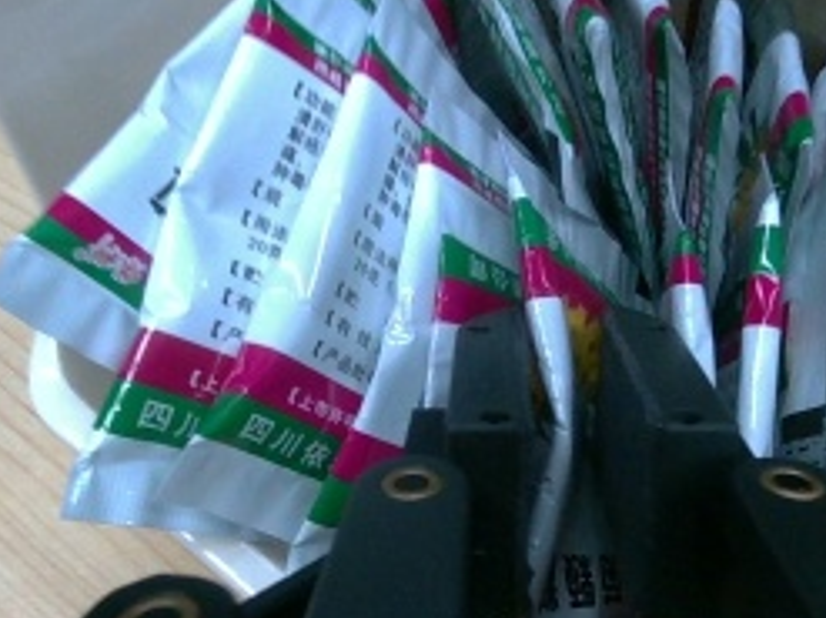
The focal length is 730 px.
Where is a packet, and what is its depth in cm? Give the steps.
Pixel: (68, 282)
Opposite edges: (50, 332), (201, 30)
Span in the image = √((201 - 50)² + (332 - 30)²) = 338 px
True span ≈ 4.6 cm
Distance = focal length × true span / span in the image = 730 × 4.6 / 338 = 9.9 cm
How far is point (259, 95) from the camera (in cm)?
10.3
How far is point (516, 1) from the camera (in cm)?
11.4
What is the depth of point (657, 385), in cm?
7.4
